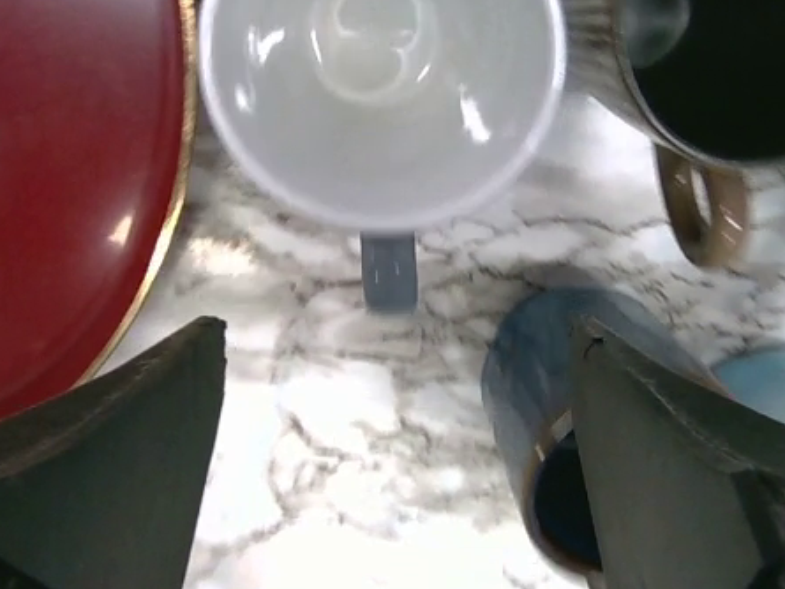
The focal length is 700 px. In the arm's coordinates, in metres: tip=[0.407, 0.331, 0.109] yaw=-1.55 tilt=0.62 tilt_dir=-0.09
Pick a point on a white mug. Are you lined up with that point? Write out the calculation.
White mug: at (385, 57)
Spot straight below the gripper: (391, 302)
Offset right in the image ≈ 0.002 m
Offset up in the image ≈ 0.058 m
Image right, in the arm's axes = (cos(yaw), sin(yaw)) = (cos(-1.55), sin(-1.55)) = (0.021, -1.000)
Image up, in the arm's axes = (-sin(yaw), cos(yaw)) = (1.000, 0.021)
Move = offset right × image right + offset up × image up = 0.002 × (0.021, -1.000) + 0.058 × (1.000, 0.021) = (0.058, -0.001) m
Target = tip + move = (0.407, 0.331) + (0.058, -0.001) = (0.465, 0.330) m
Length of the move = √(0.058² + (-0.001)²) = 0.058 m
Lined up (within 0.02 m)? 0.058 ≥ 0.02, so no
